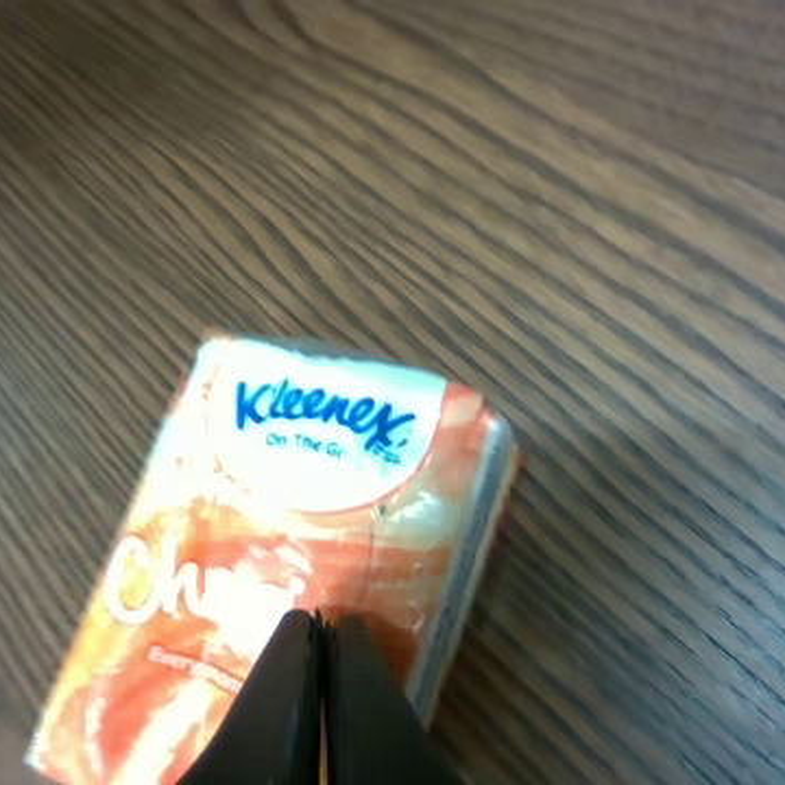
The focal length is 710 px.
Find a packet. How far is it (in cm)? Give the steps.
Location: (323, 487)
Endpoints: (121, 528), (450, 656)
Span in the image = √((450 − 121)² + (656 − 528)²) = 353 px
Physical span ≈ 5.4 cm
Distance = focal length × physical span ÷ span in the image = 710 × 5.4 ÷ 353 = 10.9 cm
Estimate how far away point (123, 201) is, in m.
0.170
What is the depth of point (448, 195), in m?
0.141
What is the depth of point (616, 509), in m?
0.114
